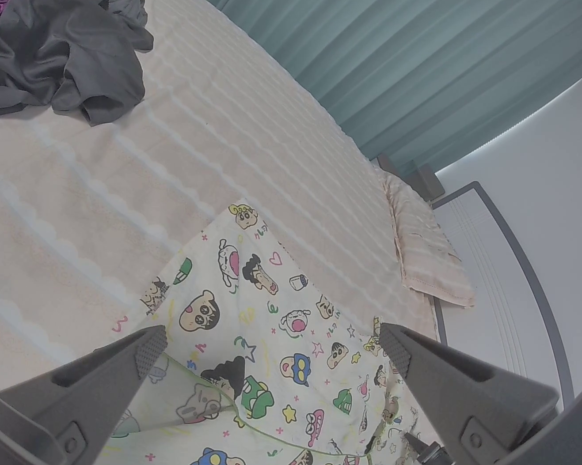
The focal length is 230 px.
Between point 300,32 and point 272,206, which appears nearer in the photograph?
point 272,206

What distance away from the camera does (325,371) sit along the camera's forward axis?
0.32 meters

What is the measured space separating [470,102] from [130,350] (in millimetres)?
1770

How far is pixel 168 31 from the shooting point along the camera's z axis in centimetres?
40.1

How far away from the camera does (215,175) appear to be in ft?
1.09

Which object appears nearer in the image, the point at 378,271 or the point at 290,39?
the point at 378,271

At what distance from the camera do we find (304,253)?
408mm

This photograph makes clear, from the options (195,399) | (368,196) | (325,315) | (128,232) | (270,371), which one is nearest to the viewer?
(195,399)

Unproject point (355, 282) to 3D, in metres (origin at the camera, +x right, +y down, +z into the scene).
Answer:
(0.141, 0.111, 0.493)

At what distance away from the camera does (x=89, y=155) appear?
19.5 cm

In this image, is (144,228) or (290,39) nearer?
(144,228)

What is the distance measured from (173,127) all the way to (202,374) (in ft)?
1.11

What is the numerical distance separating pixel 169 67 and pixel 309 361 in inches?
22.90

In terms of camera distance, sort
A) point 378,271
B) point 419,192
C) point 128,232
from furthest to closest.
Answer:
point 419,192, point 378,271, point 128,232

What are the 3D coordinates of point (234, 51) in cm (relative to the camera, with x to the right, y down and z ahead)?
(-18.1, -60.6, 61.7)

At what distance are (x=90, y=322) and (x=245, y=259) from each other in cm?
19.5

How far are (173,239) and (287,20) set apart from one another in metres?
1.36

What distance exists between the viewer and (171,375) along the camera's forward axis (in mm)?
181

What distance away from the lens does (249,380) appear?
0.764ft

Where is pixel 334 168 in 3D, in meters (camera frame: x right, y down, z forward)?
(0.143, -0.207, 0.720)

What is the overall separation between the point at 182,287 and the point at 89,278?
0.305 ft

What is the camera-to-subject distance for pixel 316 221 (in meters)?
0.49

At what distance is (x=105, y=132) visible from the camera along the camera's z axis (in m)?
0.22
